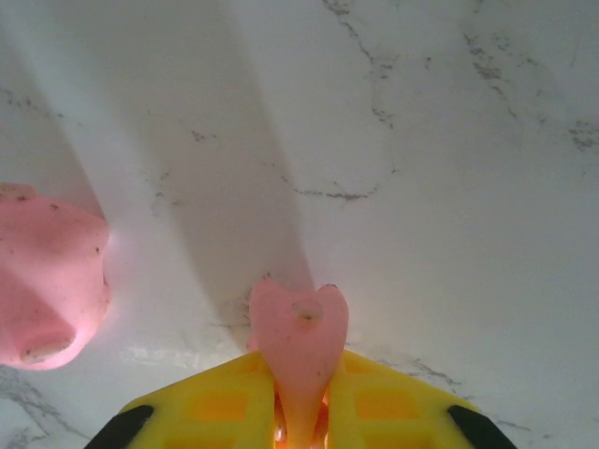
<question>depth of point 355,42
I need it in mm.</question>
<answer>91 millimetres</answer>
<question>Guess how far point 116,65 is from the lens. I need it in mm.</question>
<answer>95 millimetres</answer>
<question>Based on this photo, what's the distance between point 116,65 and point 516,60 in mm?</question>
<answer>101 millimetres</answer>
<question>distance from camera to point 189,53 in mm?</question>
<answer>94 millimetres</answer>
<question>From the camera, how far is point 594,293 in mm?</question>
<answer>99 millimetres</answer>
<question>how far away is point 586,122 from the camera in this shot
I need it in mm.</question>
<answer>92 millimetres</answer>
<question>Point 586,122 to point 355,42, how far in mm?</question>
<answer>62 millimetres</answer>
